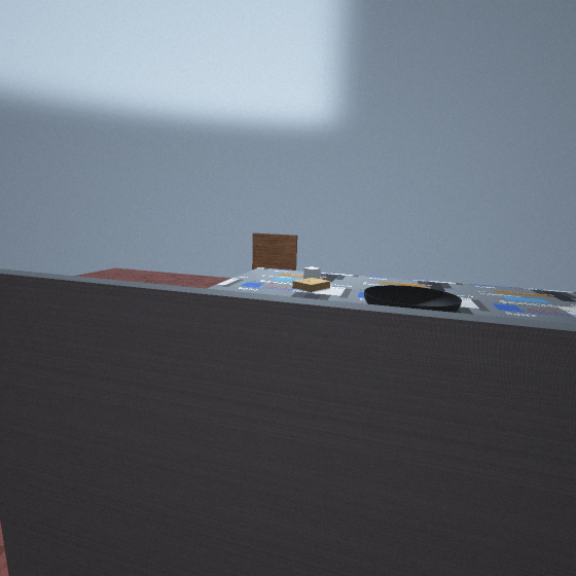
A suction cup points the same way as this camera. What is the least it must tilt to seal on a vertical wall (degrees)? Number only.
12
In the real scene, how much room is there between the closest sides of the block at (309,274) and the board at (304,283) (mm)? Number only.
45
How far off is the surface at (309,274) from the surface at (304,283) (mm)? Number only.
137
